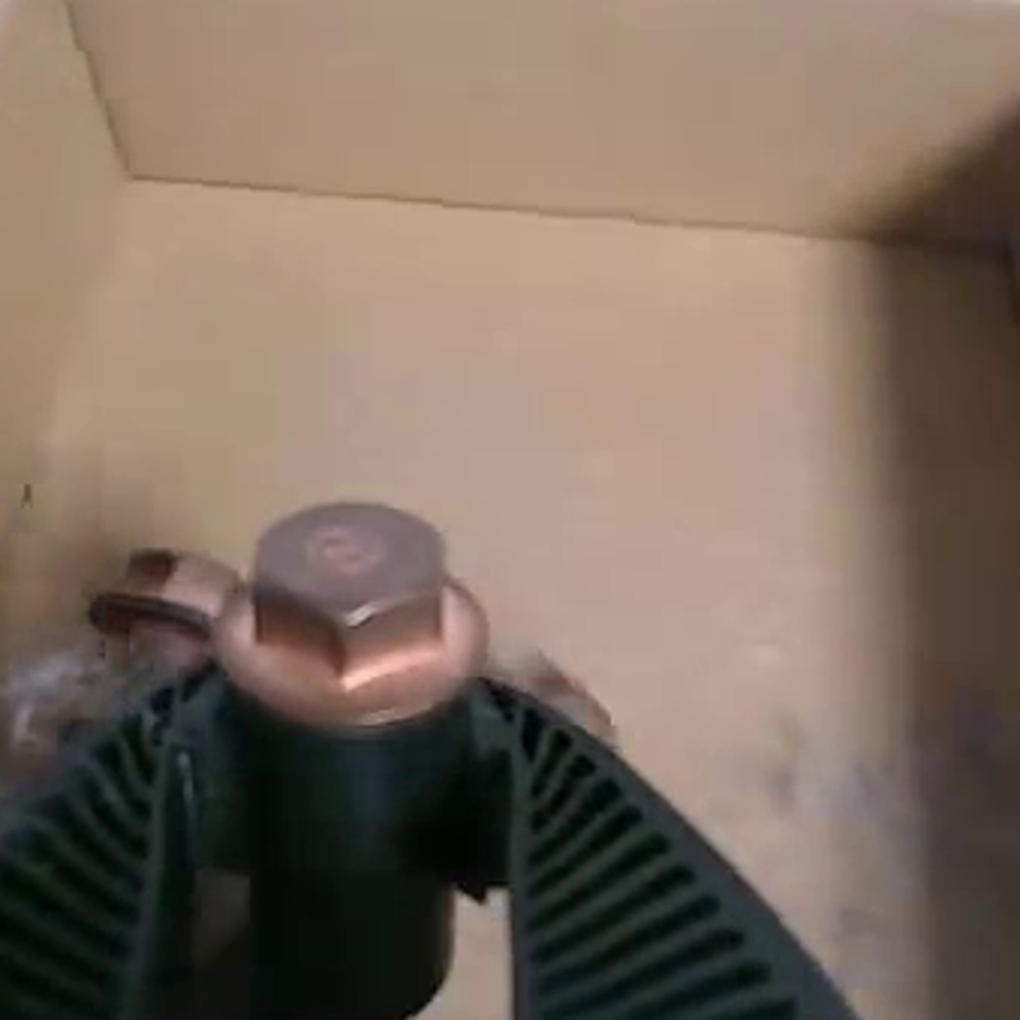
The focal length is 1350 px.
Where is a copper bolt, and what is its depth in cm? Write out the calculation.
Position in the image: (350, 630)
Edge pixels: (257, 566), (469, 681)
Size in the image = sqrt((469 - 257)^2 + (681 - 566)^2) = 241 px
Real size: about 1.8 cm
Depth = focal length * real size / size in the image = 1350 * 1.8 / 241 = 10.1 cm
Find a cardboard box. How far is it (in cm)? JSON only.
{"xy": [819, 332], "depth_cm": 21.0}
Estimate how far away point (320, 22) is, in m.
0.189
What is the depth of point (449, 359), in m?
0.206
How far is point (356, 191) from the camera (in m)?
0.219
